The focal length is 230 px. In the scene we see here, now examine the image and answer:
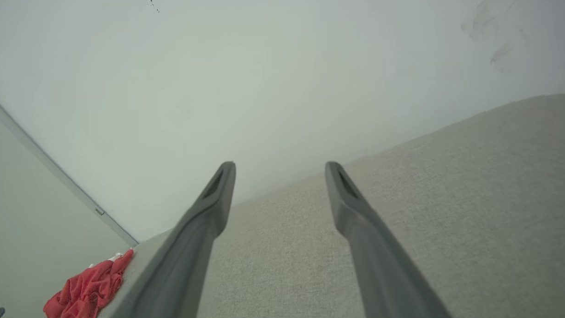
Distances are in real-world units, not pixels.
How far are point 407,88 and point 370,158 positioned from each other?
244 millimetres

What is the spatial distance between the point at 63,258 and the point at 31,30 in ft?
2.516

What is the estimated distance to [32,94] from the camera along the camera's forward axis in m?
0.705

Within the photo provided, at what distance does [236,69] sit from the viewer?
1.907 ft

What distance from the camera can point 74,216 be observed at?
2.764 ft

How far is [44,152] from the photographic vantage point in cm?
83.4

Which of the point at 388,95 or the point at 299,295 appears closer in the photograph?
the point at 299,295

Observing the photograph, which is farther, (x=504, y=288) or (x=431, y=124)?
(x=431, y=124)

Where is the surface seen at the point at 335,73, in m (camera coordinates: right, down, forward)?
(0.128, -0.212, 0.552)

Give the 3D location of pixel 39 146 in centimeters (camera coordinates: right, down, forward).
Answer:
(-96.1, -5.0, 82.1)

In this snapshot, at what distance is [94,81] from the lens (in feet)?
2.141

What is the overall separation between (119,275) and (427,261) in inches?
24.55

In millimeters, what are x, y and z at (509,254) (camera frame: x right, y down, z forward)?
(199, 83, 191)

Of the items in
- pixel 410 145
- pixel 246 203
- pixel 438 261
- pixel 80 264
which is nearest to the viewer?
pixel 438 261

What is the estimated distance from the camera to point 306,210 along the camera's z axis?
0.382 meters

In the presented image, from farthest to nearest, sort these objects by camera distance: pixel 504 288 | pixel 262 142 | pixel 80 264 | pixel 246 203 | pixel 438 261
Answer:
pixel 80 264
pixel 262 142
pixel 246 203
pixel 438 261
pixel 504 288

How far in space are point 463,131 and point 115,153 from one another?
3.234 feet

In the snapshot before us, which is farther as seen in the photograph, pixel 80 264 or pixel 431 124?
pixel 80 264

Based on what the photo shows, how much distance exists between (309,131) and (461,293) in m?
0.492

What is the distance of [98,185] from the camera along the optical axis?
0.875 metres

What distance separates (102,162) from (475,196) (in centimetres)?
105.4

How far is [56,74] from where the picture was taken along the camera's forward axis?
2.155ft

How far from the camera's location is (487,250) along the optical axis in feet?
0.663
